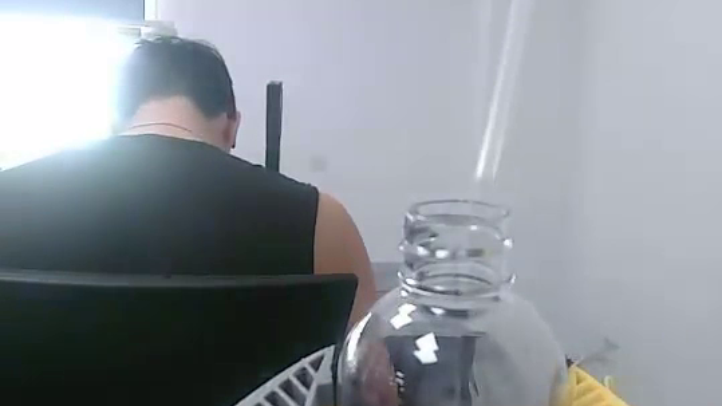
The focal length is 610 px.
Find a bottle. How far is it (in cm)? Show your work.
Pixel: (453, 363)
Endpoints: (338, 389), (565, 389)
Apparent size = 565 - 338 = 227 px
Physical size ~ 4.4 cm
Distance from the camera = focal length * physical size / apparent size = 610 * 4.4 / 227 = 11.8 cm
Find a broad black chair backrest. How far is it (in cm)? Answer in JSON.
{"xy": [121, 367], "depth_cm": 55.2}
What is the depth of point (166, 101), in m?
0.806
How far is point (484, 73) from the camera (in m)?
2.000
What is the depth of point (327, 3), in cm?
200.7
